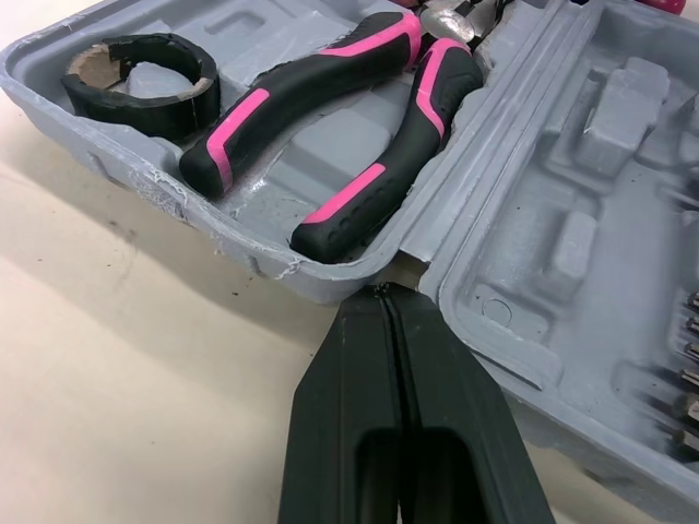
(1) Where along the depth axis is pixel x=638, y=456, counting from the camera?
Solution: Depth: 7.6cm.
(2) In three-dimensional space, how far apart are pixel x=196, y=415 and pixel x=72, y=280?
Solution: The distance is about 4.6cm.
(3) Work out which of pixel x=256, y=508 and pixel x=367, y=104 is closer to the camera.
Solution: Pixel x=256, y=508 is closer to the camera.
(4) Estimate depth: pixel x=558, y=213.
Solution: Estimated at 12.5cm.
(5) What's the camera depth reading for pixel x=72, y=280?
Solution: Close to 10.2cm.
